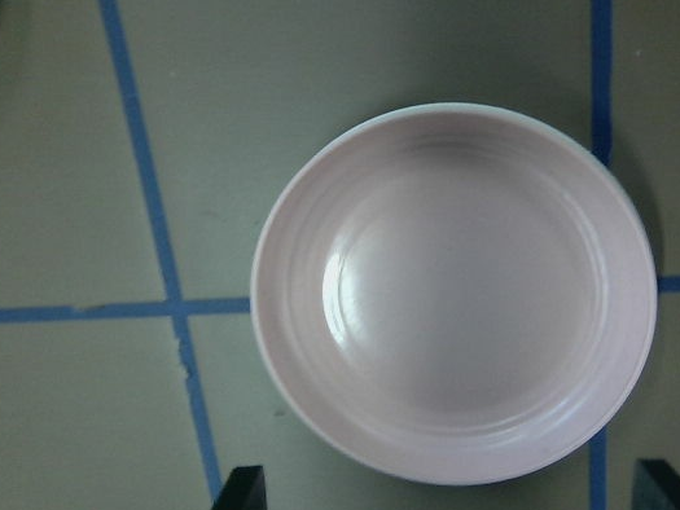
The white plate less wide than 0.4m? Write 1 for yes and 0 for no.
1
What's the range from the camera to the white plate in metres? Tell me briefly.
0.329m or so.
